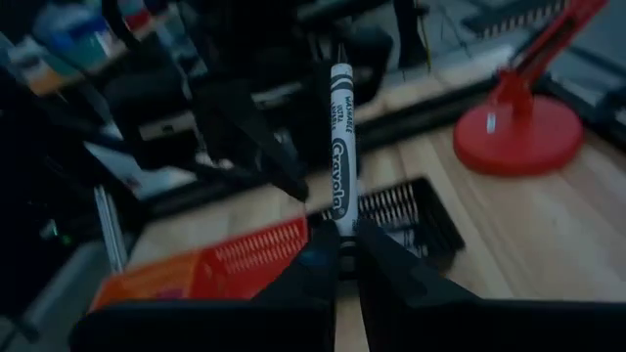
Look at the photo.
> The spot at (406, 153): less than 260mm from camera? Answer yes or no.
no
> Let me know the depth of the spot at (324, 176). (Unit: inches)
20.5in.
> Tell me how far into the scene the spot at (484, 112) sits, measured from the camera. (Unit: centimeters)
It's roughly 44.9cm from the lens.
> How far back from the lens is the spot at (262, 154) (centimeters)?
Estimated at 18.0cm.
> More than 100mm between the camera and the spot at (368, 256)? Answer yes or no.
no
